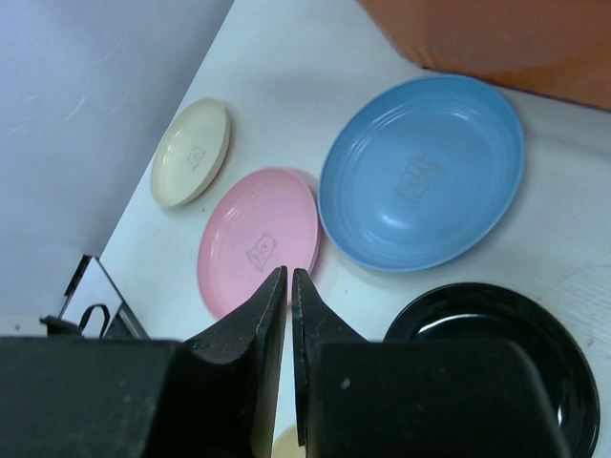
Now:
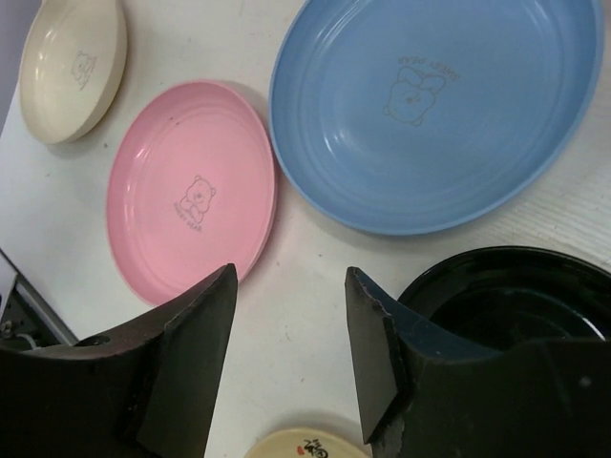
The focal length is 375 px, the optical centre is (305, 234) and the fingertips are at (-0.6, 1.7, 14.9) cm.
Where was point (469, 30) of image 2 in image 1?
[450, 141]
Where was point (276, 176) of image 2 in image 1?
[319, 233]
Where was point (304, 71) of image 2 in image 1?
[344, 165]
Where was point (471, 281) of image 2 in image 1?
[435, 306]
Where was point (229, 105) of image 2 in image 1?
[292, 185]
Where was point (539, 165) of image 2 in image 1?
[486, 227]
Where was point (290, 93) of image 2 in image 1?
[333, 178]
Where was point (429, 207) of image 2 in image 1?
[419, 256]
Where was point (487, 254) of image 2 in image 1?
[450, 286]
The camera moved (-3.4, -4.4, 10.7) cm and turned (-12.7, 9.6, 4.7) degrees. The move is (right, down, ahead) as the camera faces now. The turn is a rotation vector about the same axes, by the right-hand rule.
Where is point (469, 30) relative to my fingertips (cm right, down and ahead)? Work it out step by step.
Match in image 1: (450, 141)
Lens distortion: small
Without the rotation = (450, 141) rotated by (12.7, -9.6, -4.7) degrees = (379, 43)
Shift in x = 379 − 469 = -90 px
Pixels from centre = 379 − 305 = 74 px
Depth = (focal length × move right − pixels from centre × move ahead) / shift = (375 × (-3.4) − 74 × 10.7) / (-90) = (-1275 − 791.8) / (-90) = -2066.8 / (-90) = 23.0 cm
Right of the camera ≈ 10.2 cm
Down from the camera ≈ -12.7 cm
From the fingertips = (right, down, depth) − fingertips = (10.2, -12.7, 23.0) − (-0.6, 1.7, 14.9) = (10.8, -14.4, 8.1) cm
Would the fingertips close on that exact spot? no
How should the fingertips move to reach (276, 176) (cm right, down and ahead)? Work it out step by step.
Match in image 1: (319, 233)
Lens distortion: small
Without the rotation = (319, 233) rotated by (12.7, -9.6, -4.7) degrees = (252, 149)
Shift in y = 149 − 176 = -27 px
Pixels from centre = 149 − 234 = -85 px
Depth = (focal length × move down − pixels from centre × move ahead) / shift = (375 × (-4.4) − (-85) × 10.7) / (-27) = (-1650 − (-909.5)) / (-27) = -740.5 / (-27) = 27.4 cm
Right of the camera = (x − centre x) × depth / focal length = (276 − 305) × 27.4 / 375 = -2.1 cm
Down from the camera = (y − centre y) × depth / focal length = (176 − 234) × 27.4 / 375 = -4.2 cm
From the fingertips = (right, down, depth) − fingertips = (-2.1, -4.2, 27.4) − (-0.6, 1.7, 14.9) = (-1.5, -5.9, 12.5) cm
Would the fingertips close on that exact spot? no
